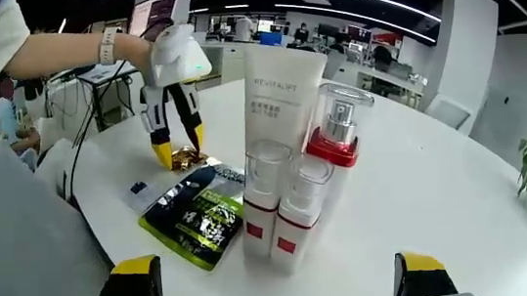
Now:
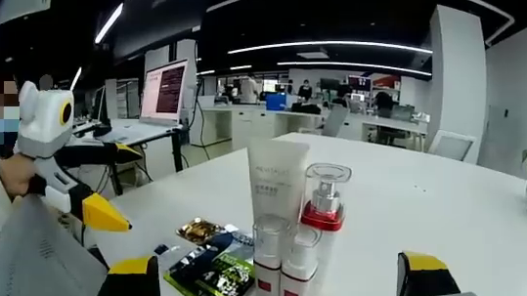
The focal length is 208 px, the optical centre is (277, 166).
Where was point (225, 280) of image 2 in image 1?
[209, 222]
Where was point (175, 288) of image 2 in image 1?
[152, 235]
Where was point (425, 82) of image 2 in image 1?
[428, 47]
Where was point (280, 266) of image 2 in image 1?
[276, 206]
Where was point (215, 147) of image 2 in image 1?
[203, 83]
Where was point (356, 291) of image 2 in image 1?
[353, 243]
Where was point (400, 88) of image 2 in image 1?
[400, 47]
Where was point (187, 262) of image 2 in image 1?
[165, 202]
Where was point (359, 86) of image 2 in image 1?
[358, 37]
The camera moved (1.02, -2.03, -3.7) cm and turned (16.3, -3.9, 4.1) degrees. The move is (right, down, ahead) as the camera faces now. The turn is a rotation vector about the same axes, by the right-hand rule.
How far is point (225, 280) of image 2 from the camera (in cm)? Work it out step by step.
In image 1: (209, 222)
Lens distortion: too large to triangulate
Estimated depth ~ 23.7 cm
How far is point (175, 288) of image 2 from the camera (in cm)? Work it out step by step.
In image 1: (152, 235)
Lens distortion: too large to triangulate
Estimated depth ~ 21.4 cm
